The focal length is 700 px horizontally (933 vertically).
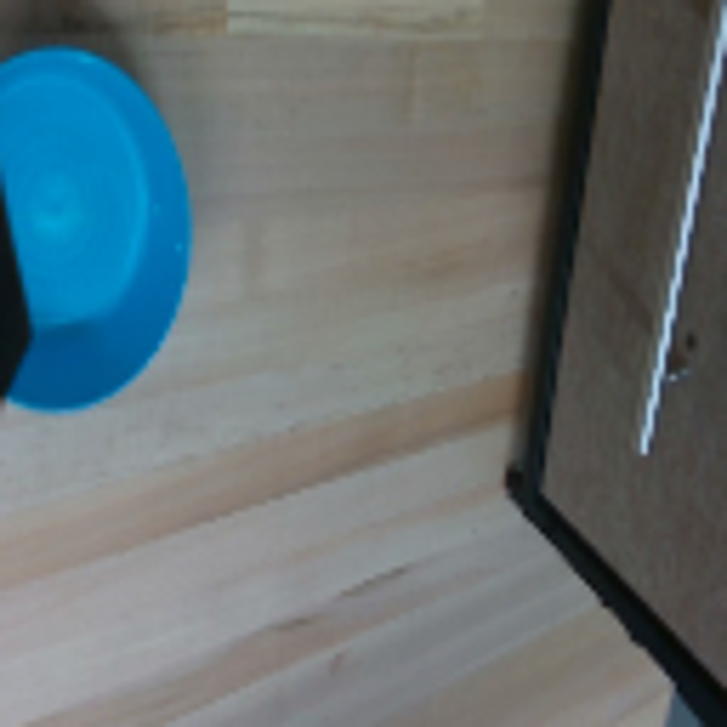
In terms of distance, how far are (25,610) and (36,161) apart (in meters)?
0.195

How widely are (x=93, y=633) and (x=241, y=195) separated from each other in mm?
222

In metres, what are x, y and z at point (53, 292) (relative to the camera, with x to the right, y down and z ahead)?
(-0.163, -0.027, 0.371)

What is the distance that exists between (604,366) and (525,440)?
0.368 ft

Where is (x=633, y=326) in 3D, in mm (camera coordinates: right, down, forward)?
(179, -18, 471)

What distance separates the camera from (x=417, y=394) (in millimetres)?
520

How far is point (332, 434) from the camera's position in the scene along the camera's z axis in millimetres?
490

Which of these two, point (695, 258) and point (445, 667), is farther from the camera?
point (445, 667)

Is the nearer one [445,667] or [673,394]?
[673,394]

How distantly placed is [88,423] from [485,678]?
0.417 meters

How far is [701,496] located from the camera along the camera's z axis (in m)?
0.435

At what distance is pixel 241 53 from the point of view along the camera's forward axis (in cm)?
38.7

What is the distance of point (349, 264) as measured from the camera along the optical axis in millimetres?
460

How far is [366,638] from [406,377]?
0.167 m

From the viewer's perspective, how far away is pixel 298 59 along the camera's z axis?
405 millimetres

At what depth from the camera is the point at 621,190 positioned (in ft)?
1.549

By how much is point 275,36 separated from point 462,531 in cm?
33.3

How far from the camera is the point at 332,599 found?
1.742 feet

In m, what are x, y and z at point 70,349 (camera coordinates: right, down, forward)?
(-0.154, -0.005, 0.370)

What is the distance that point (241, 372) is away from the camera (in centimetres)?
44.1
